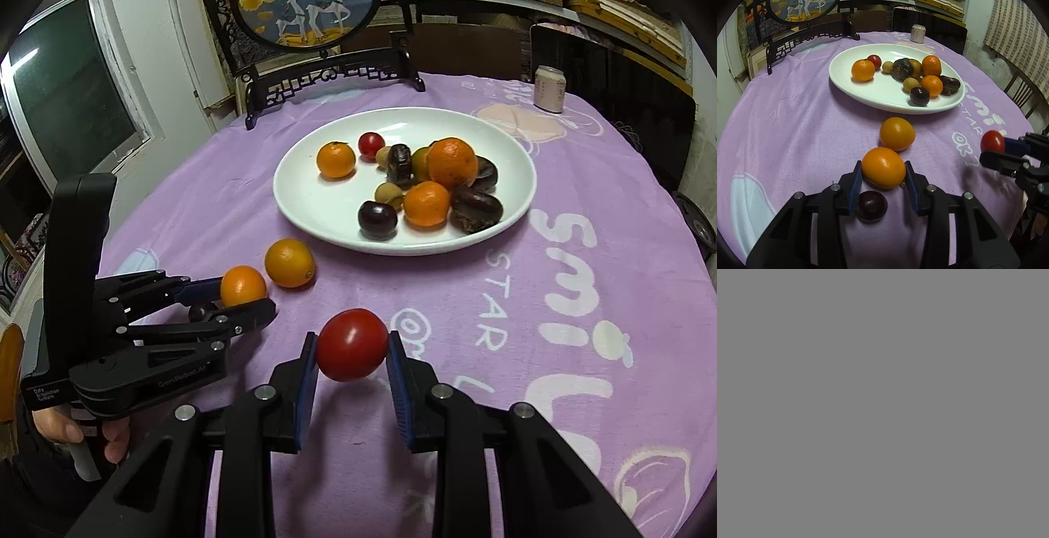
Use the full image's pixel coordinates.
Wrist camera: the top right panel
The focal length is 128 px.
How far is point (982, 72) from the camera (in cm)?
34.3
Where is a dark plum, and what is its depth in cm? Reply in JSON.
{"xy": [871, 206], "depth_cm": 8.1}
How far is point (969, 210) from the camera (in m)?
0.050
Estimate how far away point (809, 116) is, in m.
0.150
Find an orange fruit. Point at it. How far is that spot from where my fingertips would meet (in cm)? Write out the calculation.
Where the fingertips would meet: at (882, 164), depth ≈ 13.1 cm
Orange fruit: at (883, 167), depth ≈ 9.8 cm
Forward = object depth - fingertip depth = 9.8 - 13.1 = -3.3 cm
Right of the fingertips ≈ 0.1 cm
Down from the fingertips ≈ -0.7 cm
Total distance = √(forward² + right² + down²) = √((-3.3)² + 0.1² + (-0.7)²) = 3.4 cm
